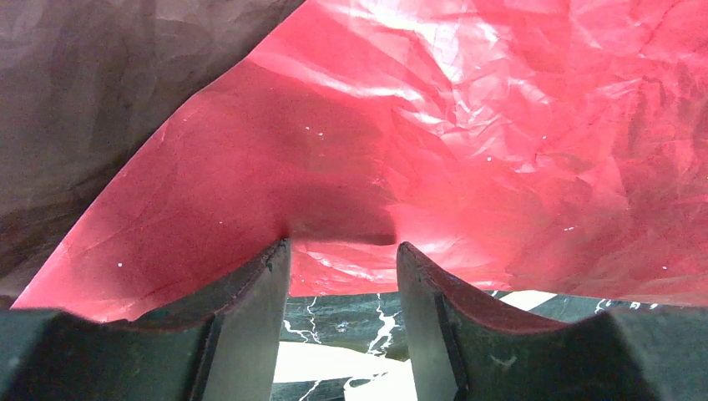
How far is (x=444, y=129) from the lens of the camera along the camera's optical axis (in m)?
0.127

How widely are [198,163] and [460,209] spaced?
10.4 cm

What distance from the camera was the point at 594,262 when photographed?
19.9 cm

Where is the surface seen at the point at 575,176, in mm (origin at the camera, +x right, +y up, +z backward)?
(99, 12, -156)

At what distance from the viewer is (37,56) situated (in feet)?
0.294

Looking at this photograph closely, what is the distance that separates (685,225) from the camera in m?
0.196

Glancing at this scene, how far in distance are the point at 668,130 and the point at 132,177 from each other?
20.8 cm

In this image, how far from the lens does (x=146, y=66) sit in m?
0.096

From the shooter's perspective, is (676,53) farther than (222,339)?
Yes

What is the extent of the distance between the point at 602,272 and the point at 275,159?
19.8cm

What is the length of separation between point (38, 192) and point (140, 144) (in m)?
0.036

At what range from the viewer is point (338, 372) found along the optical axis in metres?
0.214

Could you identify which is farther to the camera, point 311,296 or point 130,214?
point 311,296

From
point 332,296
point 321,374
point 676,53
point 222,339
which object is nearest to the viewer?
point 222,339

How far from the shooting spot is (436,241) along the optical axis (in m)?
0.163

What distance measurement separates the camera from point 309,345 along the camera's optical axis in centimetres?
19.5

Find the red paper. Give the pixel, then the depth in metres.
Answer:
[417, 125], 0.124 metres

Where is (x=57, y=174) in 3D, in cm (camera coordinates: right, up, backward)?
(-8.9, 0.9, -10.9)
